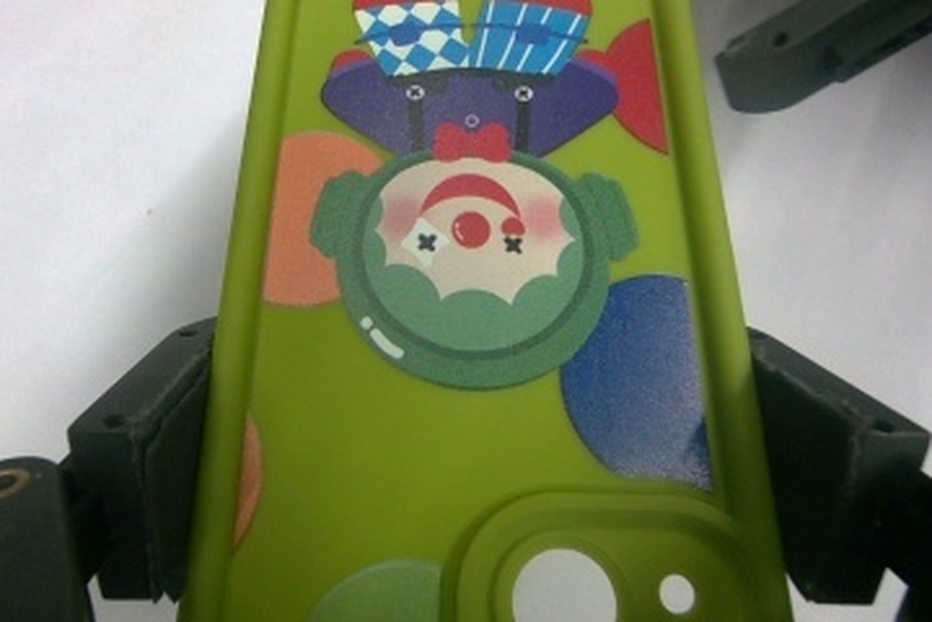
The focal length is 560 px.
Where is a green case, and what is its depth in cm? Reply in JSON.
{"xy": [485, 460], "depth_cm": 7.1}
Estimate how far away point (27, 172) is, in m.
0.172
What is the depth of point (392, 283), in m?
0.077
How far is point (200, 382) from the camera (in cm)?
7.1
